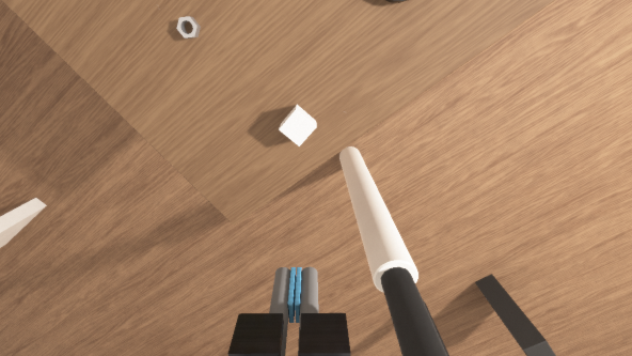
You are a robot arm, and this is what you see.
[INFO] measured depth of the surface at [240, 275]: 1490 millimetres
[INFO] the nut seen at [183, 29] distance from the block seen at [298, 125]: 212 millimetres
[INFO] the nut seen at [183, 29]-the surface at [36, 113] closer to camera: The nut seen at [183, 29]
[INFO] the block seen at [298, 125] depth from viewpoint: 416 millimetres
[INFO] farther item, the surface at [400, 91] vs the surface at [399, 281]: The surface at [399, 281]
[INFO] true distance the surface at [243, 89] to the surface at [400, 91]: 245 millimetres
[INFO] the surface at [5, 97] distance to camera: 1085 millimetres
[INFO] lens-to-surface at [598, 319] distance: 1668 millimetres
